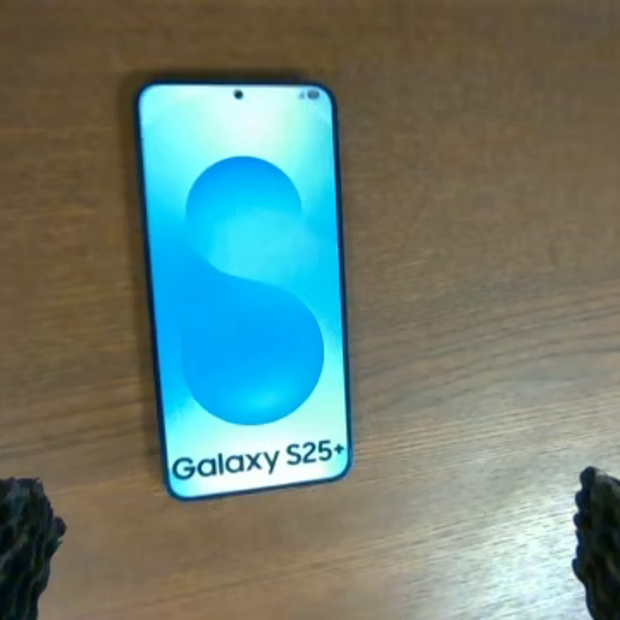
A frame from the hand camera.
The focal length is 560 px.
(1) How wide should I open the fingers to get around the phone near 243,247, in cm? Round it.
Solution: 7 centimeters
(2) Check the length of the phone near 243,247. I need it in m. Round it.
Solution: 0.16 meters
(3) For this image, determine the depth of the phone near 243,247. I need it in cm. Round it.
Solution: 21 centimeters
